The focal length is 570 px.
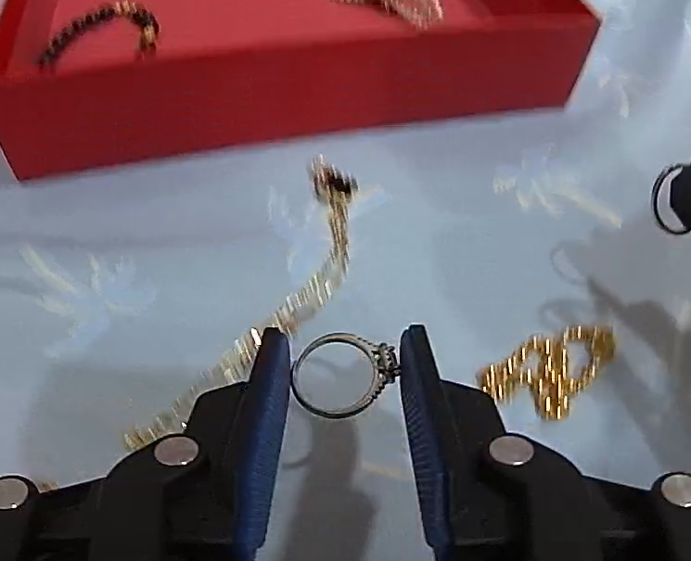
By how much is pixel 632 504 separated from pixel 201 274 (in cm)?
14.0

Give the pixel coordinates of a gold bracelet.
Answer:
(546,367)

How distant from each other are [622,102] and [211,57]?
0.195 meters

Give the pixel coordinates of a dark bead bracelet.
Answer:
[106,29]

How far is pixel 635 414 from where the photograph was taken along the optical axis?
16.0 centimetres

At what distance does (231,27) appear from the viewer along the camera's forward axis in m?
0.251

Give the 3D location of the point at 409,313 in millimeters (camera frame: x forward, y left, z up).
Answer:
(175, -20, -10)

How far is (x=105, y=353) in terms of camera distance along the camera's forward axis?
0.518ft

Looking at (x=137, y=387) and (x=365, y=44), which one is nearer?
(x=137, y=387)

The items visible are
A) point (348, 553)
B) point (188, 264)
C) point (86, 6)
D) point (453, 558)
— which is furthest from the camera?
point (86, 6)

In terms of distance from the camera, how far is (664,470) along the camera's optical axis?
14.9 cm

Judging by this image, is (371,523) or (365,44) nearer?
(371,523)

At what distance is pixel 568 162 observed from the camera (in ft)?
0.717

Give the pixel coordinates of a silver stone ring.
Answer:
(342,376)

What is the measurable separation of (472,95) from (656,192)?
0.096 metres

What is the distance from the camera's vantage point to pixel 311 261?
184 millimetres

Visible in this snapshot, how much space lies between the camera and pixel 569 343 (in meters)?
0.173

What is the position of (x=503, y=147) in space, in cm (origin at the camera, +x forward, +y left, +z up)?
(22.0, -6.4, 5.2)

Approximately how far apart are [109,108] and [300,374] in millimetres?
107

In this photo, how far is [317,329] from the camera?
170mm

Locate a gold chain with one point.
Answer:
[339, 249]

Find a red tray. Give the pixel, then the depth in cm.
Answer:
(287,103), 19.4 cm
